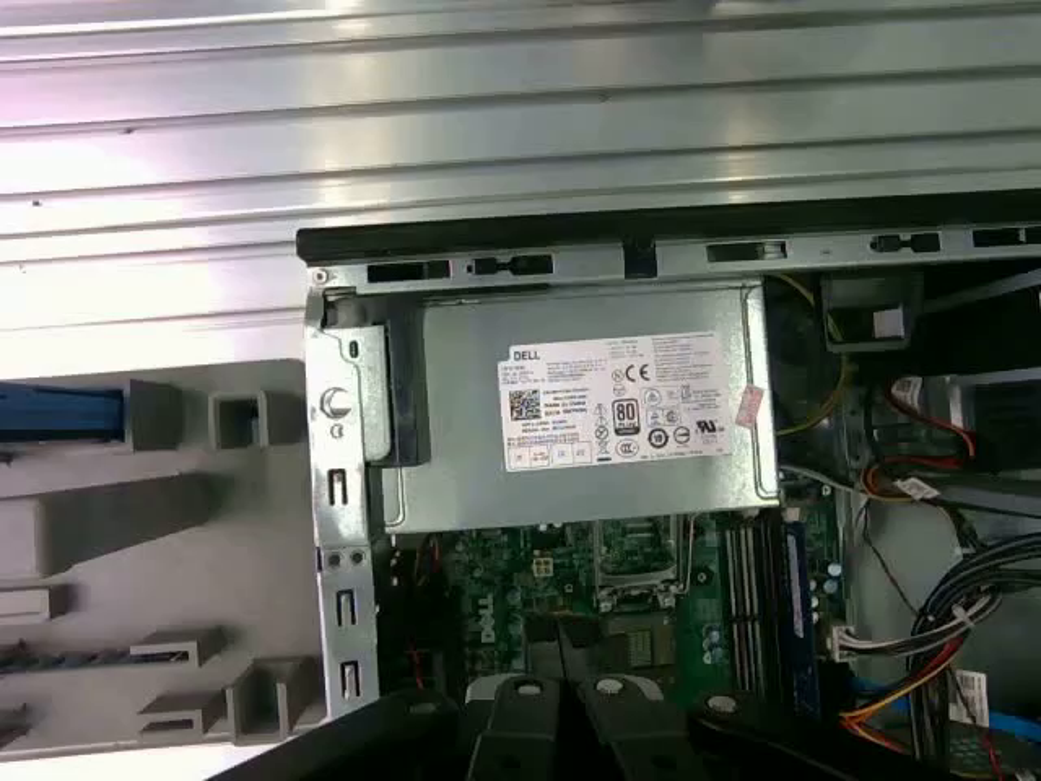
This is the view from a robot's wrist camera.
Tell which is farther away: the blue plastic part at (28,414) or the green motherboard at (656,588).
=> The green motherboard.
